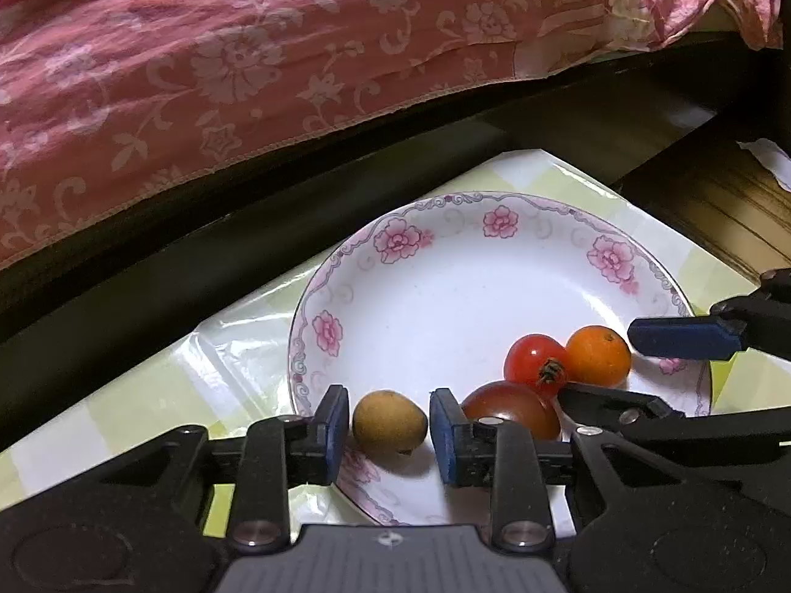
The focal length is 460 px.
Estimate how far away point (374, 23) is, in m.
0.213
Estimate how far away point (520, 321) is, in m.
0.214
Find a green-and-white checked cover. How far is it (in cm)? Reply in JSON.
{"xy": [141, 406], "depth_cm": 19.2}
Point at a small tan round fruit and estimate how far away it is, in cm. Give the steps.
Position in the image: (390, 424)
Edges: (389, 390), (389, 455)
Apparent size = 455 - 390 = 65 px
Actual size ≈ 2.2 cm
Depth = focal length × actual size / apparent size = 460 × 2.2 / 65 = 15.6 cm
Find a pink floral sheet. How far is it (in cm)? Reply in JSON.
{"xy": [202, 69], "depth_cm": 17.5}
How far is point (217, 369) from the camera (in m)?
0.206
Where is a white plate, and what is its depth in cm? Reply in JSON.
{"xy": [404, 240], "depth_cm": 23.0}
